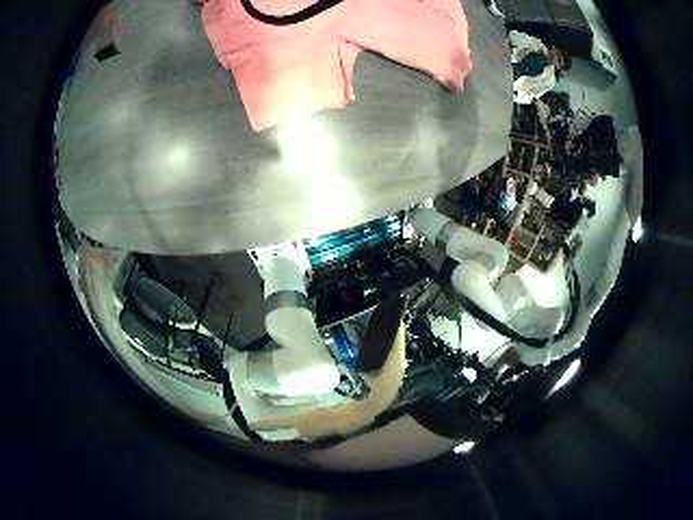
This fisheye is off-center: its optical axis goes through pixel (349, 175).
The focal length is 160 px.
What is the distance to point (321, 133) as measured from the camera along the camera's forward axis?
0.248m

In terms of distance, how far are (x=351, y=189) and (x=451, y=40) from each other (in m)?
0.420

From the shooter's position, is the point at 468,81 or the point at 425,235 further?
the point at 425,235

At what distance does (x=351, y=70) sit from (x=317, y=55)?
0.055 m

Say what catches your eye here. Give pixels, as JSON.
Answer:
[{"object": "white arm bases", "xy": [282, 326]}]

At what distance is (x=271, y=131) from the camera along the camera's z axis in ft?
0.714

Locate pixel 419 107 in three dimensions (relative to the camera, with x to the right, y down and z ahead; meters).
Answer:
(0.141, -0.137, 0.300)

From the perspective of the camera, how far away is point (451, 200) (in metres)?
1.761

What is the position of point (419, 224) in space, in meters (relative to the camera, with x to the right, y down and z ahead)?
(0.222, 0.155, 0.485)

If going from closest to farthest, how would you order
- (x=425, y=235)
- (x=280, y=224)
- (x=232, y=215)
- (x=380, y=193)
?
(x=232, y=215)
(x=280, y=224)
(x=380, y=193)
(x=425, y=235)

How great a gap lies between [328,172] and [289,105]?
0.123 metres

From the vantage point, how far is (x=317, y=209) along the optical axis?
0.290 meters

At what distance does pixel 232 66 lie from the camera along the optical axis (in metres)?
0.155

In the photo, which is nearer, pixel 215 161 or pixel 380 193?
pixel 215 161

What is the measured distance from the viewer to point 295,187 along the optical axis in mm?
261

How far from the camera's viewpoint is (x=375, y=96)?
0.261 metres

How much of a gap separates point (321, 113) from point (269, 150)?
0.095 m

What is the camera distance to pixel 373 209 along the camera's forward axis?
344 mm
